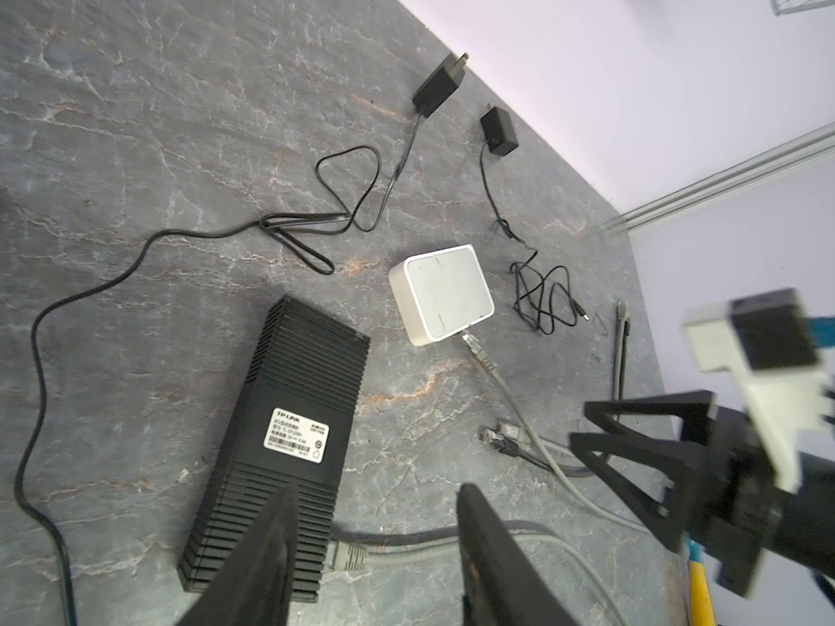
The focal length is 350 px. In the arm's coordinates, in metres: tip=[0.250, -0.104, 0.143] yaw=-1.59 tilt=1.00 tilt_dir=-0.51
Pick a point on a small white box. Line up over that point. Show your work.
Small white box: at (438, 281)
Spot straight below the gripper: (236, 486)
Error right in the picture ≈ 0.153 m
Error up in the picture ≈ 0.145 m
Picture right, in the arm's axes = (cos(yaw), sin(yaw)) = (cos(-1.59), sin(-1.59)) = (-0.019, -1.000)
Picture up, in the arm's axes = (-sin(yaw), cos(yaw)) = (1.000, -0.019)
Move = error right × picture right + error up × picture up = 0.153 × (-0.019, -1.000) + 0.145 × (1.000, -0.019) = (0.142, -0.156) m
Target = tip + move = (0.250, -0.104) + (0.142, -0.156) = (0.392, -0.260) m
Distance to move = √(0.142² + (-0.156)²) = 0.211 m
Lined up already (within 0.02 m)? 0.211 ≥ 0.02, so no
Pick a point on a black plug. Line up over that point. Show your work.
Black plug: at (444, 79)
Spot straight below the gripper: (236, 486)
Error right in the picture ≈ 0.158 m
Error up in the picture ≈ 0.353 m
Picture right, in the arm's axes = (cos(yaw), sin(yaw)) = (cos(-1.59), sin(-1.59)) = (-0.019, -1.000)
Picture up, in the arm's axes = (-sin(yaw), cos(yaw)) = (1.000, -0.019)
Move = error right × picture right + error up × picture up = 0.158 × (-0.019, -1.000) + 0.353 × (1.000, -0.019) = (0.350, -0.165) m
Target = tip + move = (0.250, -0.104) + (0.350, -0.165) = (0.600, -0.269) m
Distance to move = √(0.350² + (-0.165)²) = 0.387 m
Lined up already (within 0.02 m)? 0.387 ≥ 0.02, so no
